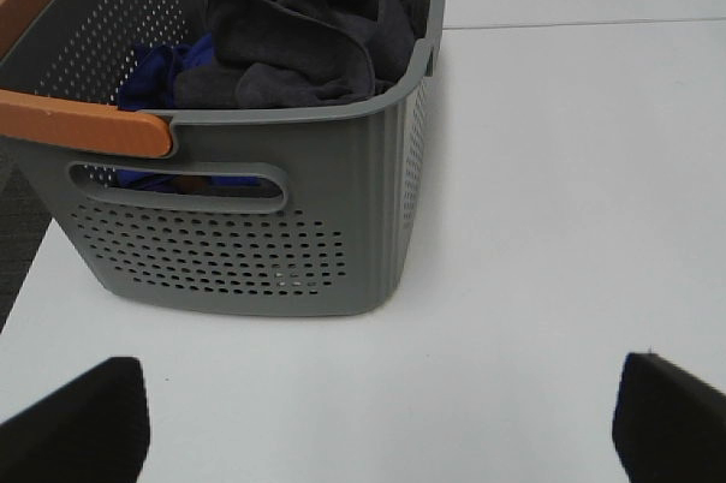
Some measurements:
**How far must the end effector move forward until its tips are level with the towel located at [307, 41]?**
about 37.2cm

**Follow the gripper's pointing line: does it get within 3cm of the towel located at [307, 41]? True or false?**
false

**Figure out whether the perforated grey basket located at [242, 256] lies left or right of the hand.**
left

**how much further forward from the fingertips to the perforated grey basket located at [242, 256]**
about 24.9cm

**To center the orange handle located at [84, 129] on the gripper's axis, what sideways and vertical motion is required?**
left 14.3cm and up 2.0cm

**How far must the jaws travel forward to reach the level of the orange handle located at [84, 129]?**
about 19.5cm

